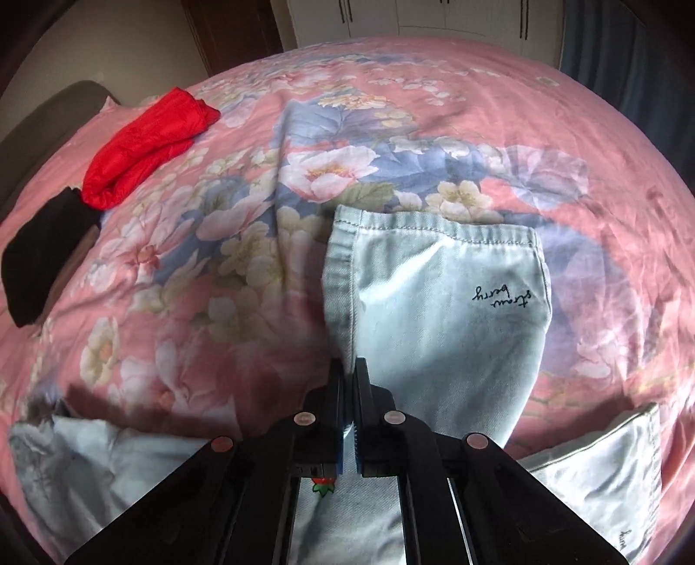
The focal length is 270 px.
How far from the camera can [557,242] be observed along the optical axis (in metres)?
0.14

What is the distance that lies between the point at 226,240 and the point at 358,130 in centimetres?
16.0

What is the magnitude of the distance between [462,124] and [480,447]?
0.28 metres

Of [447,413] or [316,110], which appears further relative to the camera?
[316,110]

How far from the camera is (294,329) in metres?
0.14

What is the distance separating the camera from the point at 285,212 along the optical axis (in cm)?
17.7

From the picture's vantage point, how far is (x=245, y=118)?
0.28m

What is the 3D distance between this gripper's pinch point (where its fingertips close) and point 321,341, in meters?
0.02

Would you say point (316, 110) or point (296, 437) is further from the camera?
point (316, 110)

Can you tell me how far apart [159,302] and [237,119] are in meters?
0.27

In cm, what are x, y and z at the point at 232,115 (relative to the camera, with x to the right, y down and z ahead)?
(-16.8, -26.7, 29.9)

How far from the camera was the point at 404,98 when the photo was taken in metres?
0.25

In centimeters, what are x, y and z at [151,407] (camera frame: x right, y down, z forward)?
(-13.0, 7.3, 13.2)

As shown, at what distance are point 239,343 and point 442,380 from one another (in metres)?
0.11

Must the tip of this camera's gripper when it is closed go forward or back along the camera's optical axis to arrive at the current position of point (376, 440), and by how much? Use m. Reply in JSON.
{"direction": "back", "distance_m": 0.057}

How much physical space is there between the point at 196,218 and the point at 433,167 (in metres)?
0.20

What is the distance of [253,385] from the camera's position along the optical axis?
0.13 m

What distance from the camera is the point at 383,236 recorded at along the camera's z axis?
0.15 meters

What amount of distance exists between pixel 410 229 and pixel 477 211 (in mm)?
56

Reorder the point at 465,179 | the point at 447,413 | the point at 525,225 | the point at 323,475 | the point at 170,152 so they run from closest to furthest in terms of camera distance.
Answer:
the point at 323,475
the point at 447,413
the point at 525,225
the point at 465,179
the point at 170,152

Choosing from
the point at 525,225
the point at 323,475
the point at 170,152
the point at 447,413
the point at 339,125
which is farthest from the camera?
the point at 170,152

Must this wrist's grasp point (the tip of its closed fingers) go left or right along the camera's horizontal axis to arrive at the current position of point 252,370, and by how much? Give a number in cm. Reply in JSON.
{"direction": "left", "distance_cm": 5.2}

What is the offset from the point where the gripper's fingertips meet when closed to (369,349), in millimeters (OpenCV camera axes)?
(10, -11, 0)

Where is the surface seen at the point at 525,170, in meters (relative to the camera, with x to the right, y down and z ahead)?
(0.157, -0.112, 0.177)

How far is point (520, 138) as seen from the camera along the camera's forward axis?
0.20 m

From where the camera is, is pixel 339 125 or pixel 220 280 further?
pixel 339 125

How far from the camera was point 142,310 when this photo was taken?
0.572 feet
